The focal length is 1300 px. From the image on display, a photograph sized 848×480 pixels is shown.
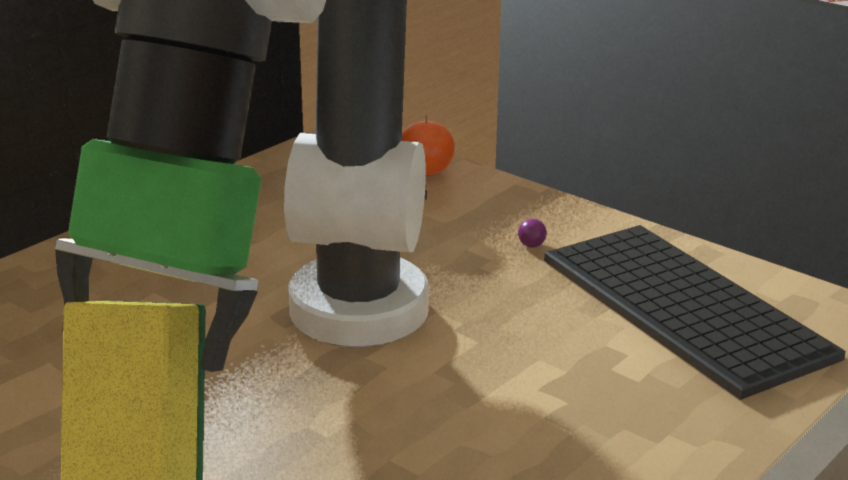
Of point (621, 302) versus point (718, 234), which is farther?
point (718, 234)

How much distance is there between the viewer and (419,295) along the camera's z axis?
1.257 metres

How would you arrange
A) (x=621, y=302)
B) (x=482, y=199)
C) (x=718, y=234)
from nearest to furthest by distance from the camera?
(x=621, y=302) → (x=482, y=199) → (x=718, y=234)

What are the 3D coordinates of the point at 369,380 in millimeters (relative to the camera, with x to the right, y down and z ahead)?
(-50, 128, 1188)

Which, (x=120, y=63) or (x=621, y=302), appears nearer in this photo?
(x=120, y=63)

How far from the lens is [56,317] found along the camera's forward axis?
1.283 meters

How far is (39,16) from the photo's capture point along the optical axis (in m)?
1.443

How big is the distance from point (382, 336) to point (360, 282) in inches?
2.17

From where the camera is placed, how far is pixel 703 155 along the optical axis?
1.831 meters

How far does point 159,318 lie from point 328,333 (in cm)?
55.3

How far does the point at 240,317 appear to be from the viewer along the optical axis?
0.685 m

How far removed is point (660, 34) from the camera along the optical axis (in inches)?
71.17

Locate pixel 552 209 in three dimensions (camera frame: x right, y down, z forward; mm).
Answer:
(149, -35, 1506)

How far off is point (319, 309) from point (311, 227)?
0.270 ft

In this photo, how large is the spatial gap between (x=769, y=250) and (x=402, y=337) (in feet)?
2.502

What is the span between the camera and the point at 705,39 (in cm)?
176.4

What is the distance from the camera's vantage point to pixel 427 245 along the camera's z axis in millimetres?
1424
